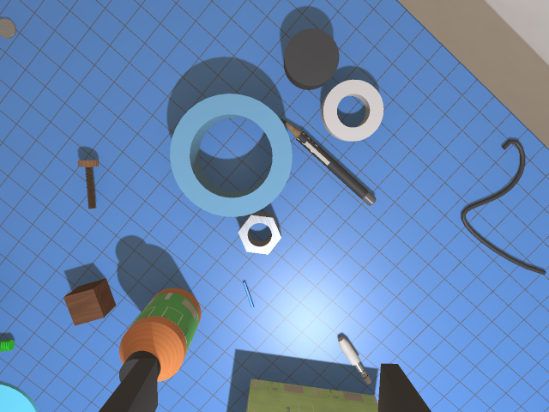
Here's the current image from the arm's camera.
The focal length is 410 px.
Estimate how far from the lens the plug located at x=352, y=358 is. Give it in meters. Roughly is fine. Digits only.
0.44
depth of the cap located at x=310, y=58
Give it in meters. Roughly is fine. Digits only.
0.38
Let me know how far beyond the bottle located at x=161, y=333 the nut located at x=255, y=244 sits along the viewing direction. Give it in meters. Roughly is fine. Digits only.
0.07
